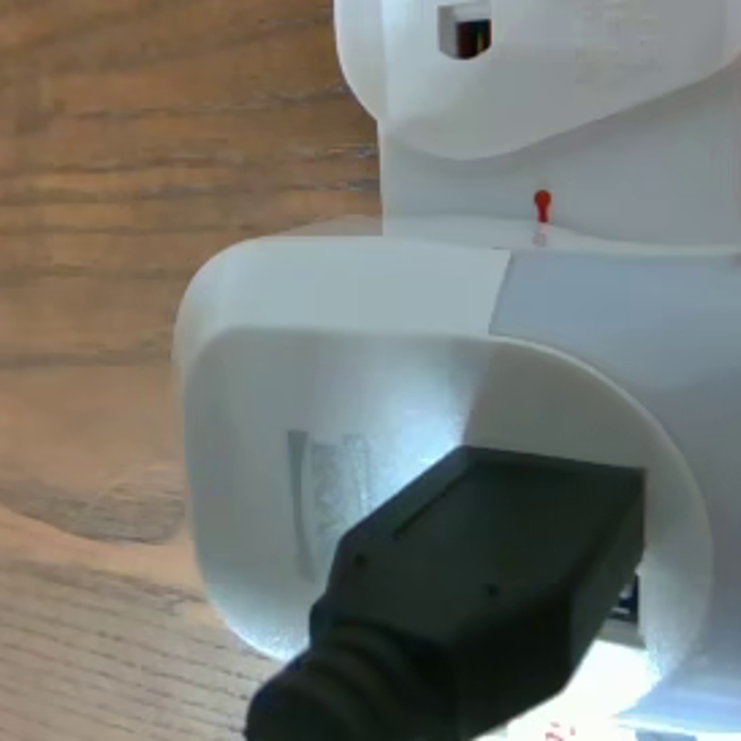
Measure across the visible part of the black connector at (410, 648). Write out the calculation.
Physical size ≈ 1.3 cm
Edges: (324, 595), (518, 715)
Size in the image = √((518 − 324)² + (715 − 595)²) = 228 px
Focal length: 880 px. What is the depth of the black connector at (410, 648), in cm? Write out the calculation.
Depth = focal length × physical size / size in the image = 880 × 1.3 / 228 = 5.0 cm
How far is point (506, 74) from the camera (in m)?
0.099
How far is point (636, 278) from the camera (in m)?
0.076
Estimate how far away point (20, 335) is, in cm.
18.5
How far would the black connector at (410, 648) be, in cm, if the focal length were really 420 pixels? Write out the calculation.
Depth = focal length × physical size / size in the image = 420 × 1.3 / 228 = 2.4 cm
